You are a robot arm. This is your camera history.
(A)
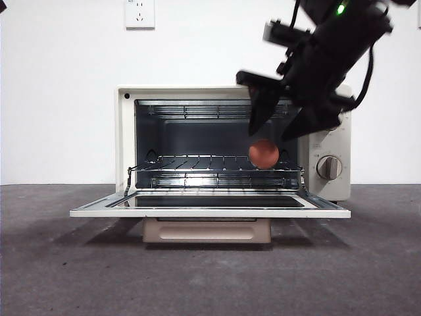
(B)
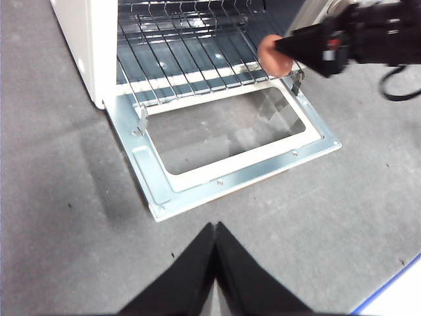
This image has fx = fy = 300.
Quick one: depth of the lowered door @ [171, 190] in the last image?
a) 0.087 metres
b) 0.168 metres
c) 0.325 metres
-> c
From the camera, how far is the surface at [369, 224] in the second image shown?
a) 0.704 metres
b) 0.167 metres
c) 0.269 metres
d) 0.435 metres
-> d
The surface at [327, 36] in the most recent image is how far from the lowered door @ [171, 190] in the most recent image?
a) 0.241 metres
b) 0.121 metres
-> a
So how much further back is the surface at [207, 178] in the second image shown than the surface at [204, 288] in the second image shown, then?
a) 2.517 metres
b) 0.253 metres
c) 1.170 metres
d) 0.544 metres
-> b
